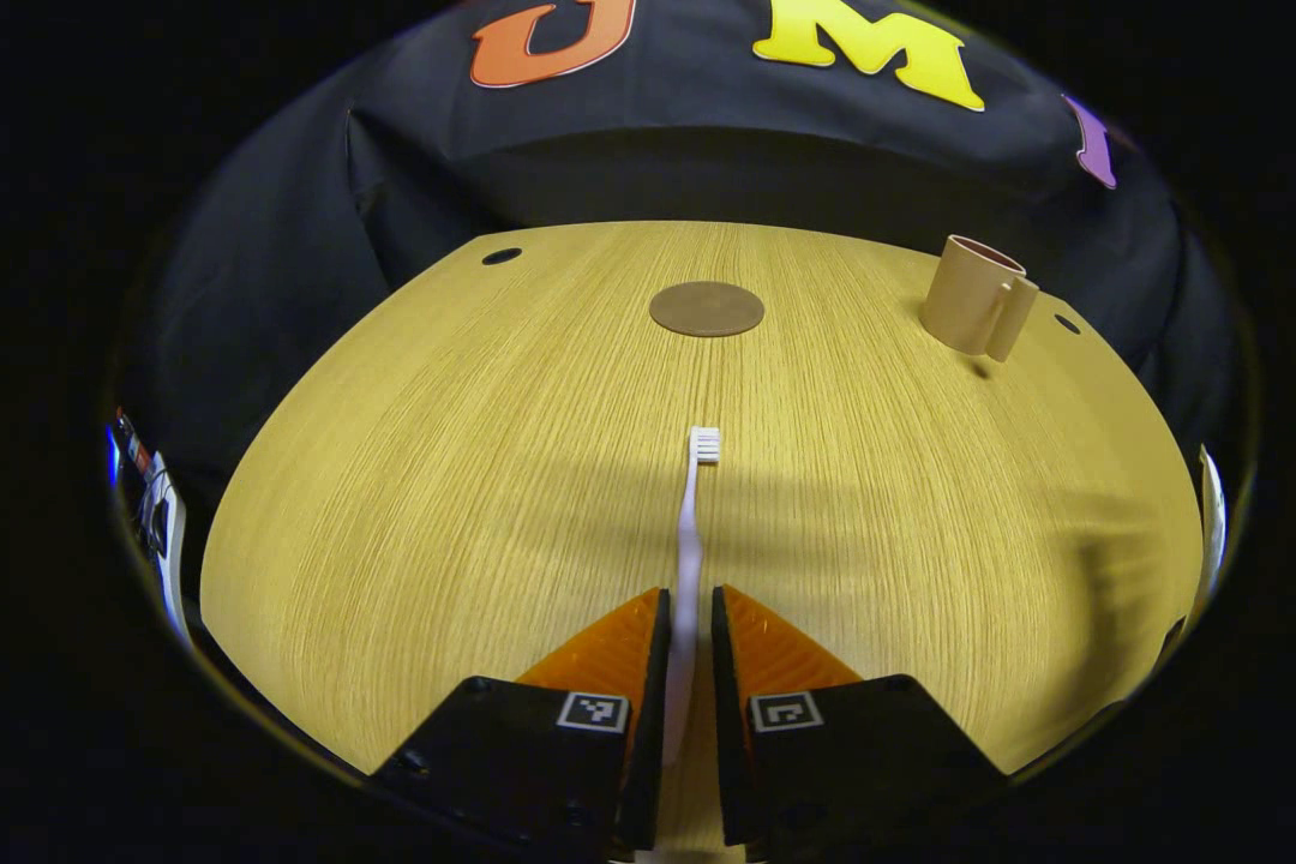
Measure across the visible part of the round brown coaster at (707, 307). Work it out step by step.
Physical size ≈ 9.0 cm
Opposite edges: (649, 309), (765, 309)
Size in pixels = 765 − 649 = 116 px
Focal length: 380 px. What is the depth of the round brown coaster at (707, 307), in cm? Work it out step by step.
Distance from the camera = focal length × physical size ÷ size in pixels = 380 × 9.0 ÷ 116 = 29.5 cm
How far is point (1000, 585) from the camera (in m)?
0.139
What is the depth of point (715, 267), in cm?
33.9
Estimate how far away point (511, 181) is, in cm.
39.3
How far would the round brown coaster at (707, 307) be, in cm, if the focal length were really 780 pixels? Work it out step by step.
Distance from the camera = focal length × physical size ÷ size in pixels = 780 × 9.0 ÷ 116 = 60.5 cm
